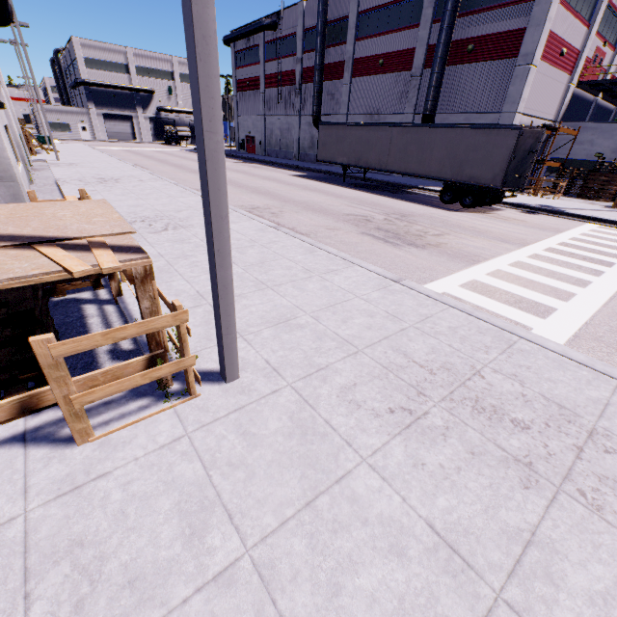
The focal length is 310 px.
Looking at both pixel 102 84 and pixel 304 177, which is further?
pixel 102 84

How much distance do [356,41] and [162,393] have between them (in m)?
36.2

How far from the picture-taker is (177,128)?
55688 millimetres

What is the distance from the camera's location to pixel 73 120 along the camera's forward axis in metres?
55.2

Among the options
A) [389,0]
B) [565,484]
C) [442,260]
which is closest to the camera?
[565,484]

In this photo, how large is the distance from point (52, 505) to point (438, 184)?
2750cm

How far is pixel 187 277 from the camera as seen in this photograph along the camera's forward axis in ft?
20.9

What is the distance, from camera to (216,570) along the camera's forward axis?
2150 millimetres

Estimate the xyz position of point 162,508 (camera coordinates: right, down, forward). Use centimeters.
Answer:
(-117, 161, 248)

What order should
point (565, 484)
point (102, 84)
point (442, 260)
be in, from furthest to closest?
point (102, 84)
point (442, 260)
point (565, 484)

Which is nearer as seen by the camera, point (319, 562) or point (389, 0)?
point (319, 562)

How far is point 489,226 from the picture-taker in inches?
531

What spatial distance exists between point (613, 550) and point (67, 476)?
4472 mm

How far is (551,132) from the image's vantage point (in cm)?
2528

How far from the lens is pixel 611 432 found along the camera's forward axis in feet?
11.3

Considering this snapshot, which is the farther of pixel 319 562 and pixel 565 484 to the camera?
pixel 565 484

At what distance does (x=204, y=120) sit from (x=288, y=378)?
2.83 m

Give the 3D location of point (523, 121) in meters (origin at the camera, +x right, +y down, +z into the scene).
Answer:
(15.24, -13.26, 21.92)

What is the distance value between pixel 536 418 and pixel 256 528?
128 inches

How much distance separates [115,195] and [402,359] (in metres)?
14.3

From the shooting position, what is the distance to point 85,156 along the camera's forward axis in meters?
27.6

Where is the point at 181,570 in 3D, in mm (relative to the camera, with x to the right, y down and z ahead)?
(-879, 1815, 2139)

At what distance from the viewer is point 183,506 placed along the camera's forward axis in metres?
2.50
